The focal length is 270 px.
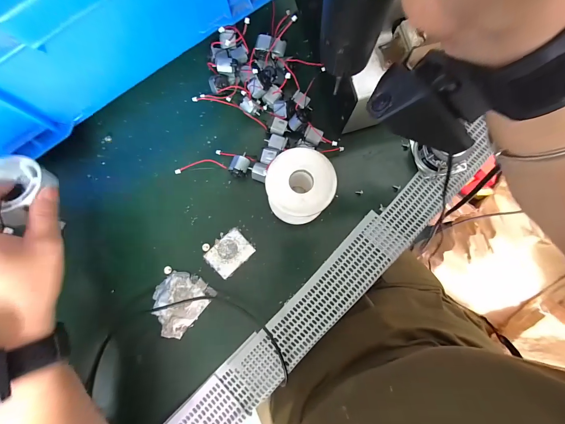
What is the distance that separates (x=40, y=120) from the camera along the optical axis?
0.854ft

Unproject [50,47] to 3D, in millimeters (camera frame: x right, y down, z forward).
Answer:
(-194, -137, 221)

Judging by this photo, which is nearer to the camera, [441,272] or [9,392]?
[9,392]

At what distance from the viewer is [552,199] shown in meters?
0.172

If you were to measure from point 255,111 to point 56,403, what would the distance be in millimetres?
306

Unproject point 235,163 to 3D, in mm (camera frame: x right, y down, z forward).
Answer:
(-52, -53, 289)

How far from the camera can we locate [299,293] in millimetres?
288

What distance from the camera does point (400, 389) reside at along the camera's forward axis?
185mm

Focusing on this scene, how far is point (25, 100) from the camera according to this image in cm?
23.9

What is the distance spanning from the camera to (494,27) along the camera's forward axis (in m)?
0.099

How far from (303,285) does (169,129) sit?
23.9 cm

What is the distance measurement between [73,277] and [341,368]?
30.9 centimetres

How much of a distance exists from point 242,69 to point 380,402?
1.116 ft

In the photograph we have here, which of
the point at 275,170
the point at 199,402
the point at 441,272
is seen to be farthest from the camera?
the point at 441,272

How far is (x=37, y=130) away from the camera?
0.873ft

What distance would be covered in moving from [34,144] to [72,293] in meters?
0.159

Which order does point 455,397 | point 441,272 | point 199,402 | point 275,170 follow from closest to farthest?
point 455,397 < point 275,170 < point 199,402 < point 441,272

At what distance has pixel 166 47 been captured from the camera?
0.290 m

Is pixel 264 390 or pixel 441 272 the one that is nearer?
pixel 264 390

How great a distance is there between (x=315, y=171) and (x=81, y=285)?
10.80 inches

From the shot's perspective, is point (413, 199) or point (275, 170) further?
point (413, 199)

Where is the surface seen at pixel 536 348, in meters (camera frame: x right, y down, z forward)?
(0.675, 0.364, 0.706)

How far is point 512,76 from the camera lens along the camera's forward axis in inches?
4.34
